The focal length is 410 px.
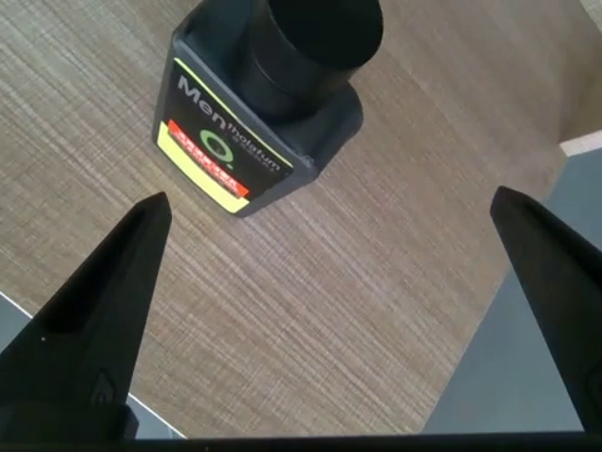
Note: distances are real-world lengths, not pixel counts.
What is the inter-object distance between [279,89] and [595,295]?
0.291 ft

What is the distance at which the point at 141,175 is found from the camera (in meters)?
0.202

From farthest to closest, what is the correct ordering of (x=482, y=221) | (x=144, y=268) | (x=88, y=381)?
1. (x=482, y=221)
2. (x=144, y=268)
3. (x=88, y=381)

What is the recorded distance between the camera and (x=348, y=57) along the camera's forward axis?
0.333ft

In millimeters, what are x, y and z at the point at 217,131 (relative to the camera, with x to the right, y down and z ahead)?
(-30, -34, 147)

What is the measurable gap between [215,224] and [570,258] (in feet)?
0.535

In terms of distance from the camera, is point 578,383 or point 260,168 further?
point 260,168

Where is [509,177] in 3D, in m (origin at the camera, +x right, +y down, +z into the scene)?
(0.155, -0.036, 0.302)

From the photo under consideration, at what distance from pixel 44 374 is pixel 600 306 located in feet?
0.331

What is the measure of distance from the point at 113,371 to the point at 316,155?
0.085 m

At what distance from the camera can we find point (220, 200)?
0.677 feet

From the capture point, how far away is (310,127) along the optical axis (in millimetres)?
133

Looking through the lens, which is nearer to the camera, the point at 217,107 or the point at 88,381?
the point at 88,381

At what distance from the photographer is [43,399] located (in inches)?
2.49

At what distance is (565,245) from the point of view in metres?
0.092

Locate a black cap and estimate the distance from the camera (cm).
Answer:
(262, 93), 11.8 cm

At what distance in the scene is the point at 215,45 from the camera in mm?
121

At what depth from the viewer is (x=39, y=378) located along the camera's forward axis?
0.215ft
